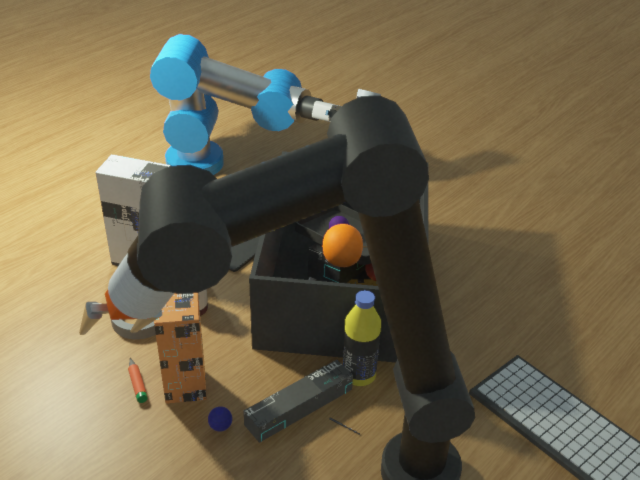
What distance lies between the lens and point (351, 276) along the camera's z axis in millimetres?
1601

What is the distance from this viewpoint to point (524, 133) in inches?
83.08

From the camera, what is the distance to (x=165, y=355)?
1.321 meters

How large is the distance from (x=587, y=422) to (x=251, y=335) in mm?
587

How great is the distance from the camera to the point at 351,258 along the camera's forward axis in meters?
1.470

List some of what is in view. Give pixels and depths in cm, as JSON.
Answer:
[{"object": "ball", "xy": [220, 419], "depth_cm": 132.5}, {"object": "box", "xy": [181, 349], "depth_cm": 131.8}]

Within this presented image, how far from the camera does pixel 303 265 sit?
5.503ft

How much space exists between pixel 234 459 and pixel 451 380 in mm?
394

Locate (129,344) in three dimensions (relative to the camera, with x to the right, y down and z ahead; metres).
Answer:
(-0.345, 0.189, 1.498)

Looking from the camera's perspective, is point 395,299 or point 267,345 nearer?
point 395,299

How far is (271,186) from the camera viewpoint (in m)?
0.851

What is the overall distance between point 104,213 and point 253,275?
1.227 ft

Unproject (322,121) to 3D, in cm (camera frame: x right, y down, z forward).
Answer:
(0.6, -30.6, 213.4)

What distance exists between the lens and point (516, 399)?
1.395 metres

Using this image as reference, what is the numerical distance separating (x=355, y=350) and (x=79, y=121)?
1.100 metres

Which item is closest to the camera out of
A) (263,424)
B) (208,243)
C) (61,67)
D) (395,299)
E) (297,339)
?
(208,243)

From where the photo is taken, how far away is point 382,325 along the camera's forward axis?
56.10 inches

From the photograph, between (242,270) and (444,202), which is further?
(444,202)
